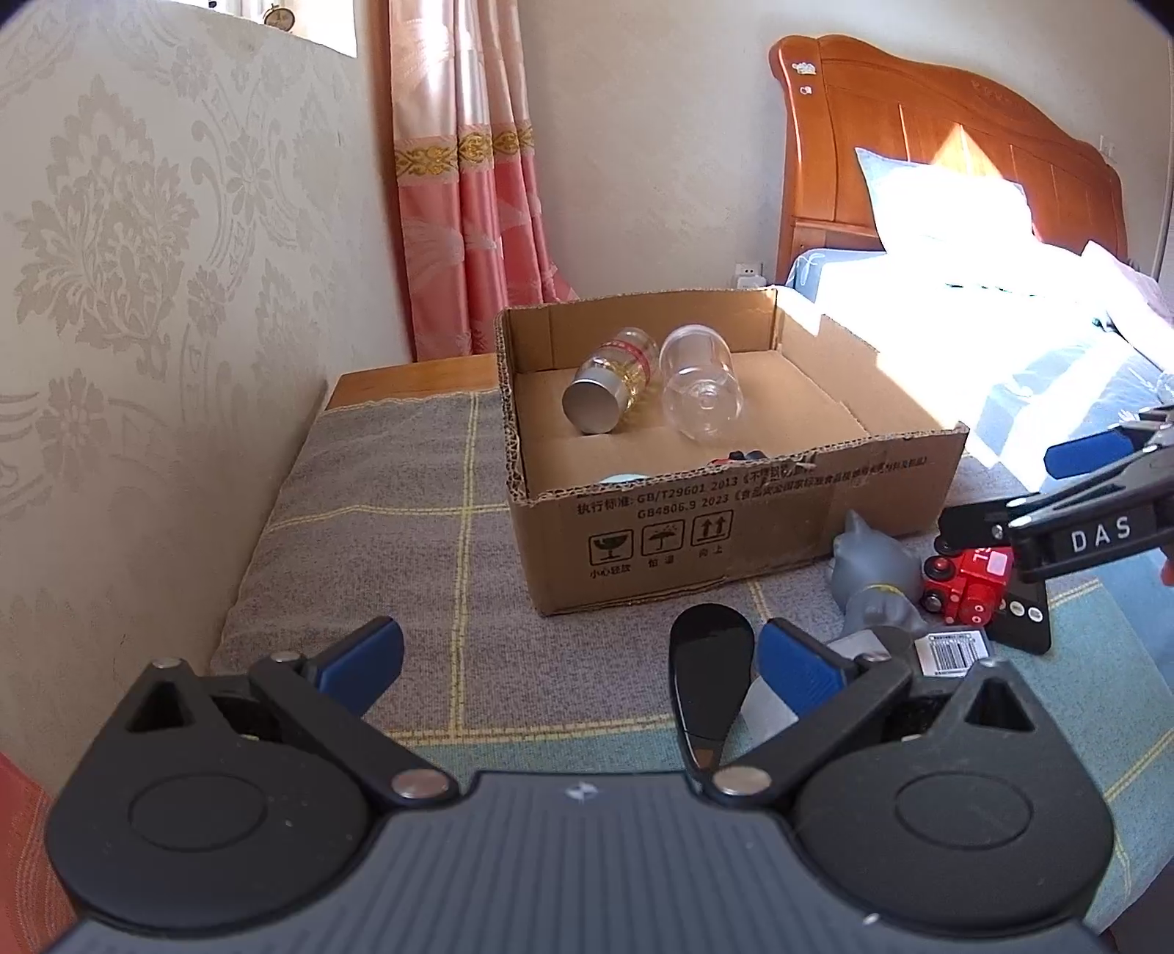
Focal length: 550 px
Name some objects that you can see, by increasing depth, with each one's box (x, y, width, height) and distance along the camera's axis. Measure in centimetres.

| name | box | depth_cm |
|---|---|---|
| gray plush toy | [830, 511, 99, 145] | 22.9 |
| red toy car | [921, 538, 92, 89] | 23.3 |
| cardboard box | [497, 288, 470, 326] | 23.5 |
| clear plastic bottle | [562, 327, 97, 107] | 34.4 |
| clear plastic bottle | [660, 324, 83, 119] | 34.8 |
| pink curtain | [390, 0, 185, 360] | 82.2 |
| white pillow | [856, 148, 179, 105] | 109.5 |

